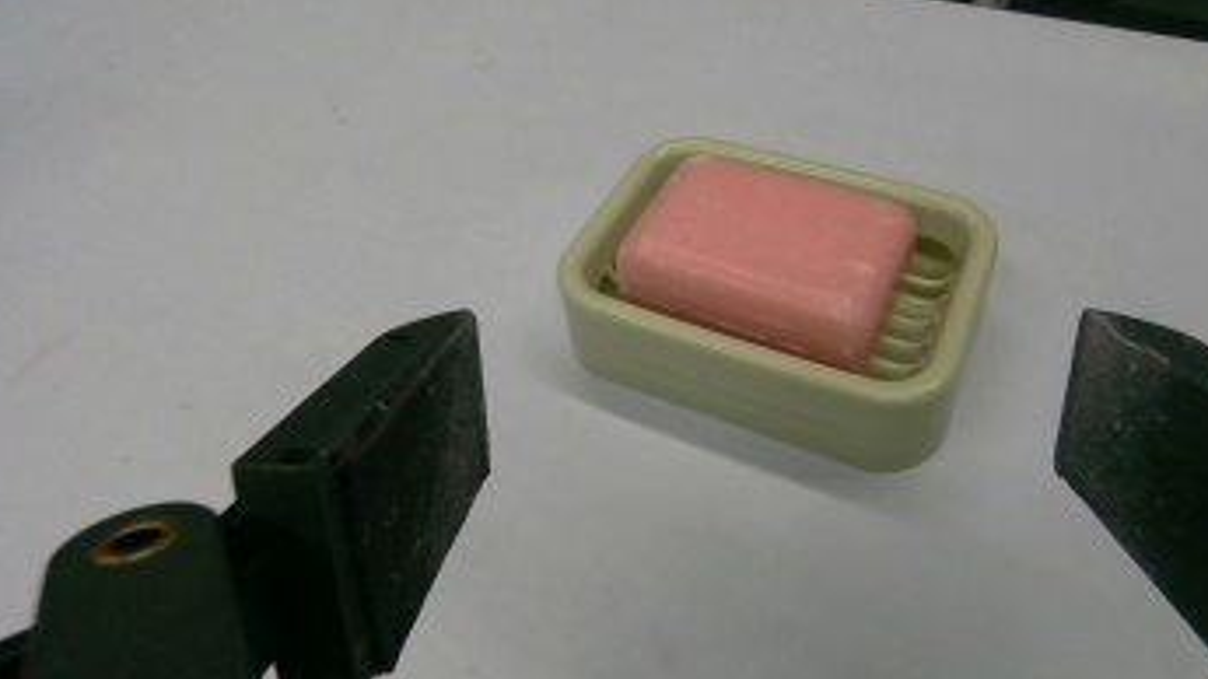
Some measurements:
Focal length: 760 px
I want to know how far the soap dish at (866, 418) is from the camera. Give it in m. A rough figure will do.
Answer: Somewhere near 0.20 m.
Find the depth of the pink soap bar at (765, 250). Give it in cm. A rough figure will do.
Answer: 21 cm, roughly.
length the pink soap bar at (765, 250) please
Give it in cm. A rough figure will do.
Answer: 7 cm, roughly.
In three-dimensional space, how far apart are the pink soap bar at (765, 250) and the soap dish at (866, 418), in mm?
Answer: They're about 53 mm apart.
